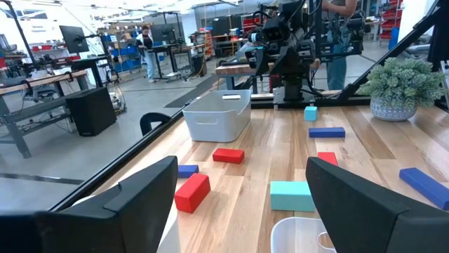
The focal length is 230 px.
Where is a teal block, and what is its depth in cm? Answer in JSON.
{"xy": [290, 196], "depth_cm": 31.7}
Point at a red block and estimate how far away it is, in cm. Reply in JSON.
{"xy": [191, 194], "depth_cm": 34.3}
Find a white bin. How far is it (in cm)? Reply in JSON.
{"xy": [217, 115], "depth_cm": 52.5}
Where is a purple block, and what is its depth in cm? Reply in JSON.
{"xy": [186, 169], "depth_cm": 43.5}
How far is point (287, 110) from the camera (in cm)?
70.9
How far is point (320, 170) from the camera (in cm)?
9.5
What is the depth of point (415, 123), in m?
0.521
